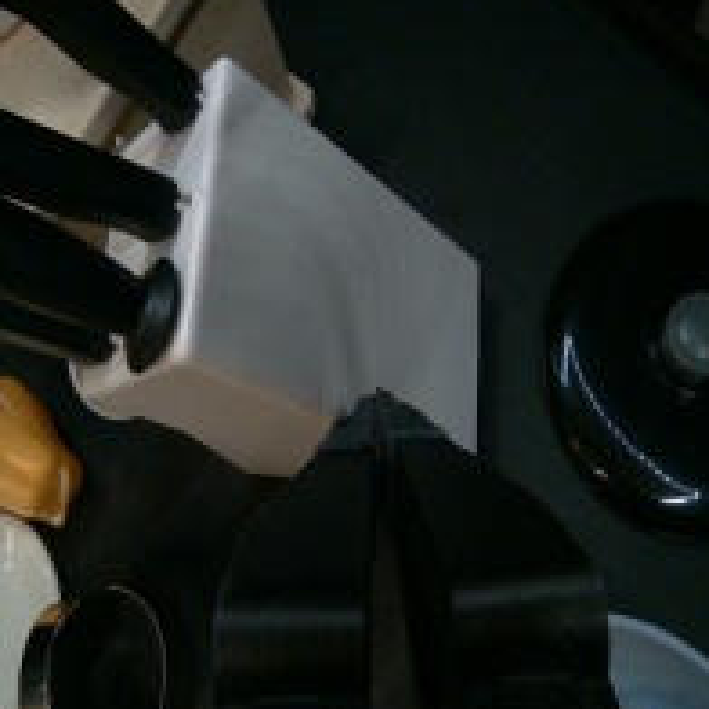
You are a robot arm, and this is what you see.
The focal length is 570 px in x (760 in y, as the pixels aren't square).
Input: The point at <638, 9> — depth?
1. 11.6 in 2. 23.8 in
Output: 1
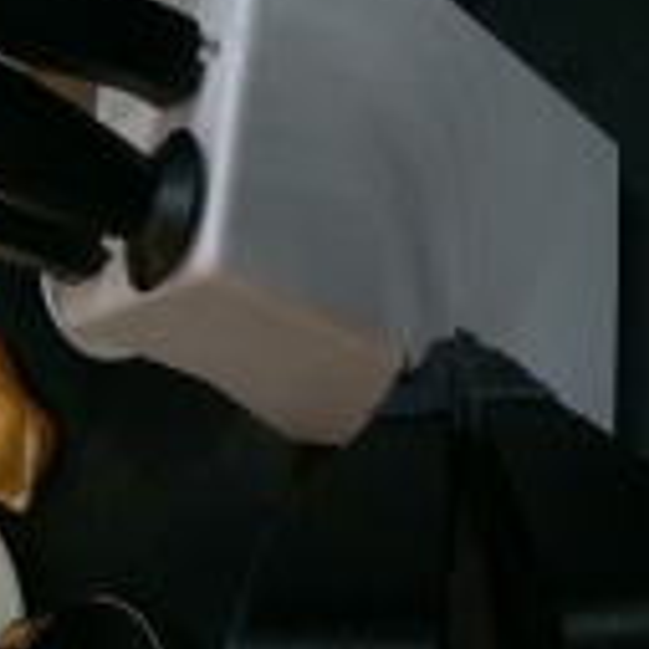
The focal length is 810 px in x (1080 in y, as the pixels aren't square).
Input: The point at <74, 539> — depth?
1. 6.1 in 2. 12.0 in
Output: 2
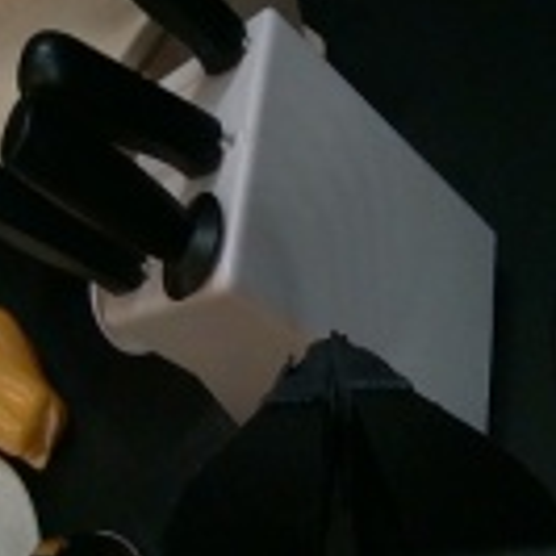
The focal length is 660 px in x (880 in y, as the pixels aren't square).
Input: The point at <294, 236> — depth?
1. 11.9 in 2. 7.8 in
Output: 2
